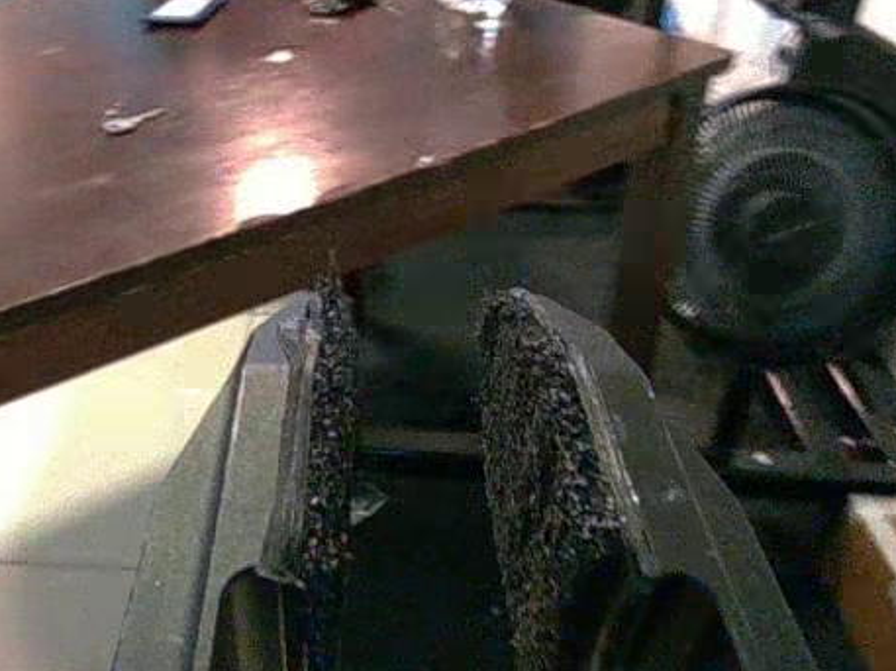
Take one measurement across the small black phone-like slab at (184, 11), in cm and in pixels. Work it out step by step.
Actual size ≈ 7.7 cm
Edge pixels: (149, 15), (221, 7)
Size in pixels = √((221 − 149)² + (15 − 7)²) = 72 px
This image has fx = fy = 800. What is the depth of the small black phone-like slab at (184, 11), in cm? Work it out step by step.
Depth = focal length × actual size / size in pixels = 800 × 7.7 / 72 = 85.6 cm
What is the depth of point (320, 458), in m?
0.076
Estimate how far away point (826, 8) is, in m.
1.024
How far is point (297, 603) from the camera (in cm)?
6.6
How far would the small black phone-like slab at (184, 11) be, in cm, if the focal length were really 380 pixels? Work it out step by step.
Depth = focal length × actual size / size in pixels = 380 × 7.7 / 72 = 40.6 cm
